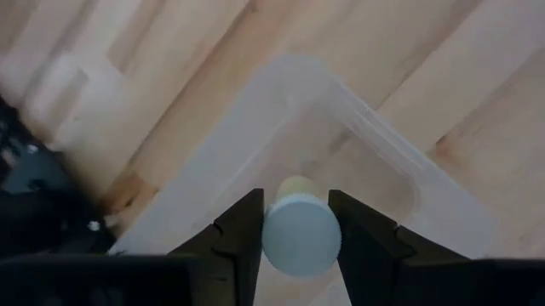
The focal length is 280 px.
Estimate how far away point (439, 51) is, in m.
0.198
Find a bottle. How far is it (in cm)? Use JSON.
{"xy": [300, 234], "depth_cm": 8.8}
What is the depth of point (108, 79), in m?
0.277
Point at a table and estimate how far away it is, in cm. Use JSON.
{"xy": [477, 101], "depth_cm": 19.3}
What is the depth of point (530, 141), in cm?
18.6
